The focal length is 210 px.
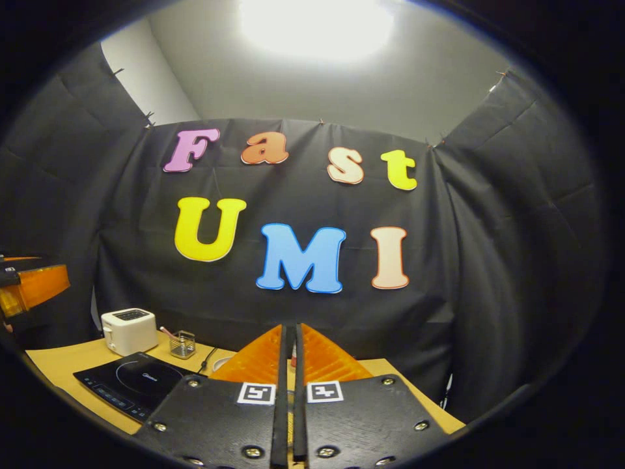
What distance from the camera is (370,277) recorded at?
84.5 centimetres

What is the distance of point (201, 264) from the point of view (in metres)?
0.794

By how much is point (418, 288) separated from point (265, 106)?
2486 millimetres

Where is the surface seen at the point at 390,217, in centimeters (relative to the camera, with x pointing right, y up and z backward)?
(36.8, 8.9, -93.4)

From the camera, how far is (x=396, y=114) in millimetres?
1925

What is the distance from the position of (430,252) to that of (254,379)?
0.993 meters

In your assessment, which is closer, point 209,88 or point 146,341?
point 146,341

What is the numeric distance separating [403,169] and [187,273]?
1.241 metres

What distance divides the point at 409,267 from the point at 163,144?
1.520 metres

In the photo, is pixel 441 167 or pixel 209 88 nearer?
pixel 441 167

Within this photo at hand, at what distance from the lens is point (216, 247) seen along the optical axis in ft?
2.659

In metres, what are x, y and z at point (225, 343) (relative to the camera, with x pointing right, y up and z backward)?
(-0.356, -0.529, -0.719)

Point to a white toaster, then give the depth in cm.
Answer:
(129, 330), 39.3 cm

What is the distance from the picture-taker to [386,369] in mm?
635

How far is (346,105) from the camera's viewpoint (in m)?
1.920

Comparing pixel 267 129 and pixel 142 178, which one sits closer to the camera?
pixel 142 178

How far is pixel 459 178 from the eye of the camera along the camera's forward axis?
35.77 inches

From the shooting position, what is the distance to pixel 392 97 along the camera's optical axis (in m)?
1.682
